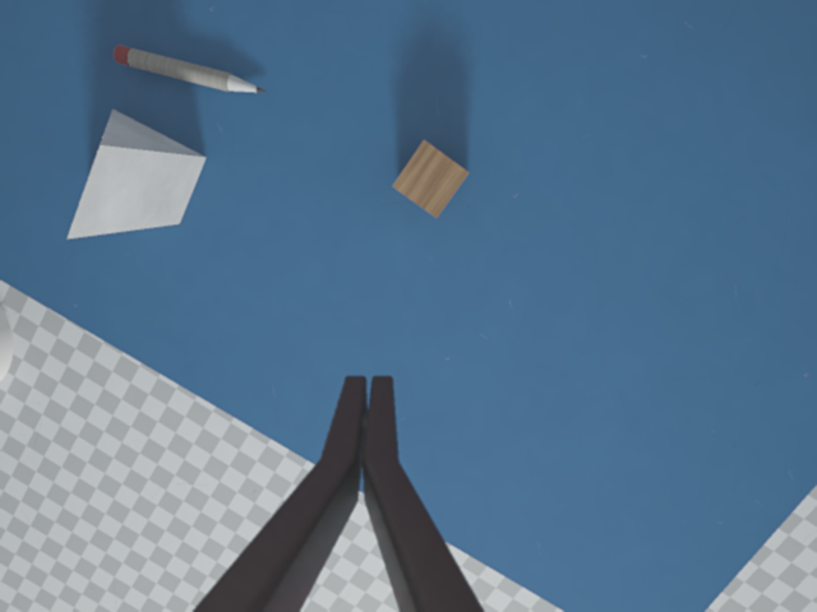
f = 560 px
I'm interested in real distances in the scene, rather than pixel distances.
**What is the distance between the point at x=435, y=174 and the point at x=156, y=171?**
~15.0 cm

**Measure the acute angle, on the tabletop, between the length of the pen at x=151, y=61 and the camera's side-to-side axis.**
~14 deg

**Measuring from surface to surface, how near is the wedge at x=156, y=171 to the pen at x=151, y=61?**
~2.7 cm

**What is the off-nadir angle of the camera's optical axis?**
~13 deg

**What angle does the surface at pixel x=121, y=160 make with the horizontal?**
~90 deg

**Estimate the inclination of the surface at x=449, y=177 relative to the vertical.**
~90 deg

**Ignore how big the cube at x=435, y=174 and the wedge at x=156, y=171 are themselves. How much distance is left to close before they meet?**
~12.1 cm

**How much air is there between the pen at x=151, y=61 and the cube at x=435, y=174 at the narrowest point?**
~9.5 cm

